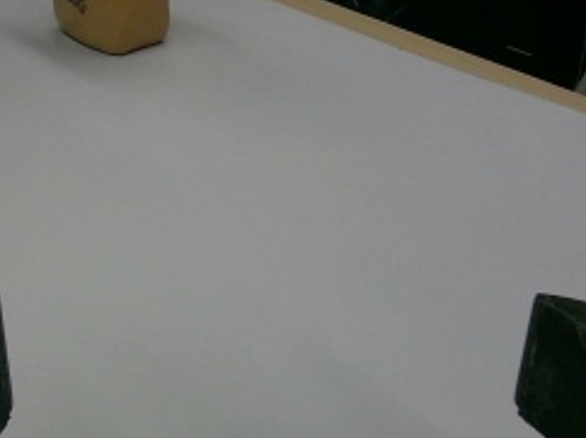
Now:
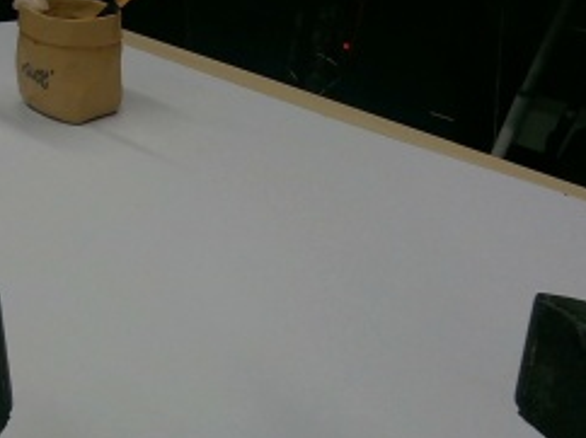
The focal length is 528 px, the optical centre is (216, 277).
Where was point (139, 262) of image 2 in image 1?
[181, 221]
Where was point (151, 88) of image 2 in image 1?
[201, 13]
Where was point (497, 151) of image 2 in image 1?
[582, 89]
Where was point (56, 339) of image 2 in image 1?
[84, 313]
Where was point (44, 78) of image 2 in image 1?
[82, 0]
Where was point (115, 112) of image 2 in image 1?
[160, 41]
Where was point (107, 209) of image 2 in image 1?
[147, 156]
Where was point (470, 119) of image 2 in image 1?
[551, 55]
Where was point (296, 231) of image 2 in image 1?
[364, 188]
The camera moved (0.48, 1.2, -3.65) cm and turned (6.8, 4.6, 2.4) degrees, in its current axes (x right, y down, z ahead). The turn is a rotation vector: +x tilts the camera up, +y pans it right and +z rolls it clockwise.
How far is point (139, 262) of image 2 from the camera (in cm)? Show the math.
In image 1: (181, 221)
Lens distortion: small
With the camera's turn undone = (181, 221) rotated by (-6.8, -4.6, -2.4) degrees = (137, 286)
Parallax in y = 286 − 262 = 24 px
Pixels from centre = 286 − 277 = 9 px
Depth = (focal length × move down − pixels from centre × move ahead) / parallax = (528 × 1.2 − 9 × (-3.65)) / 24 = (633.6 − (-32.85)) / 24 = 666.45 / 24 = 27.8 cm
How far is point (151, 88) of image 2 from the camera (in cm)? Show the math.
In image 1: (201, 13)
Lens distortion: small
With the camera's turn undone = (201, 13) rotated by (-6.8, -4.6, -2.4) degrees = (151, 88)
Parallax in x = 151 − 151 = 0 px, too small to triangulate
Estimated depth ≈ 48.2 cm
